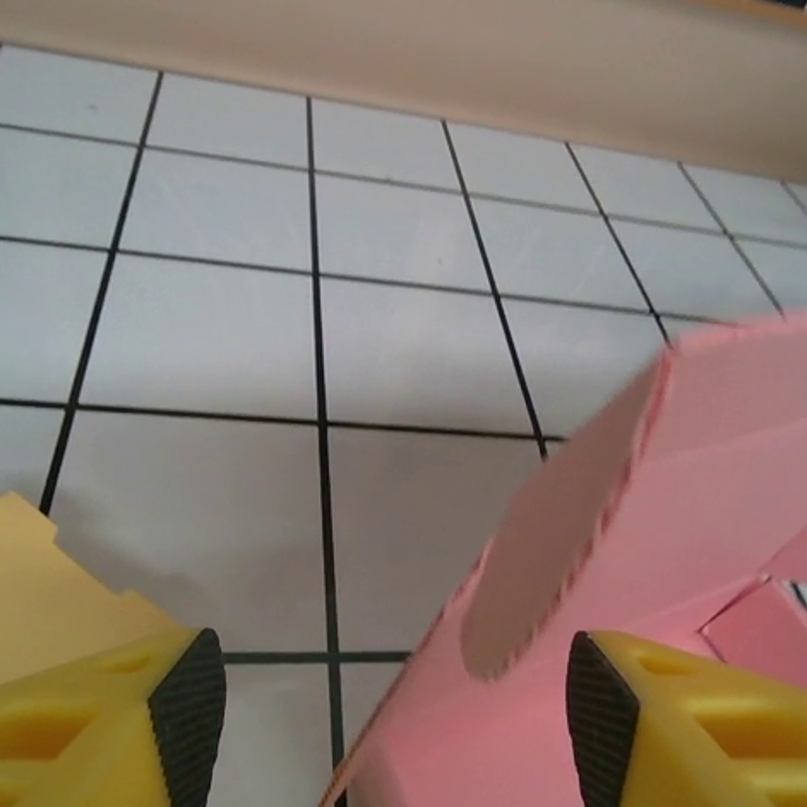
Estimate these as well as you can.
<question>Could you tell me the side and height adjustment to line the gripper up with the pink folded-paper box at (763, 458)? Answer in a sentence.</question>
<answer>The move is 2.5 inches to the right and 0.6 inches up.</answer>
